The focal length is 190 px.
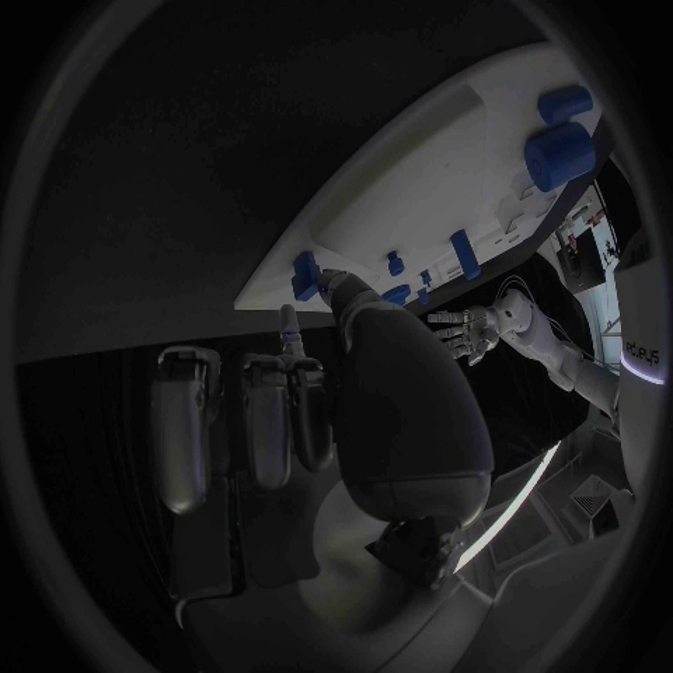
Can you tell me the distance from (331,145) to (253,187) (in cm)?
4.4

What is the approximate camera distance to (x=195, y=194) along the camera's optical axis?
0.228 ft

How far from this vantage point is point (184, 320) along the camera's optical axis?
0.161 m

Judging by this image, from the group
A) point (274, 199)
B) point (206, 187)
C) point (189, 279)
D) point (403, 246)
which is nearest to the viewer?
point (206, 187)

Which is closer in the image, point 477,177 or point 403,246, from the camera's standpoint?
point 477,177

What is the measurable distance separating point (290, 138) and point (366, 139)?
0.039 meters

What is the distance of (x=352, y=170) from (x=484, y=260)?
1.163ft

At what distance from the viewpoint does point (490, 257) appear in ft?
0.921

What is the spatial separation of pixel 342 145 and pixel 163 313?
0.183 metres

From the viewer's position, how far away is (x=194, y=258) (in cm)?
10.4

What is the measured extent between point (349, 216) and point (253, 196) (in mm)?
54

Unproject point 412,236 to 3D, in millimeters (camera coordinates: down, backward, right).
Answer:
(-62, -133, 64)

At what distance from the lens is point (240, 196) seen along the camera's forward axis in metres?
0.084

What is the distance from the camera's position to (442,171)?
7.7cm

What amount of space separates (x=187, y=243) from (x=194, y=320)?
0.104m

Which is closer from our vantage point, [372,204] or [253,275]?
[372,204]

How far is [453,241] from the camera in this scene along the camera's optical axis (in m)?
0.147

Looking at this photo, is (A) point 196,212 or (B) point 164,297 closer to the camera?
(A) point 196,212

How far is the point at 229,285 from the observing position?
14.8 centimetres

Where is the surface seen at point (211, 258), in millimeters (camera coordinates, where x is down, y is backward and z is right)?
(-43, -113, -85)

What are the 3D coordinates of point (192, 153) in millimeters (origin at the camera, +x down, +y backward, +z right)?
(-62, -53, -59)

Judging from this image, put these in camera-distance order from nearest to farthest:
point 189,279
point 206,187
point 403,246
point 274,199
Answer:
point 206,187, point 274,199, point 189,279, point 403,246

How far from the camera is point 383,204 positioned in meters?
0.093
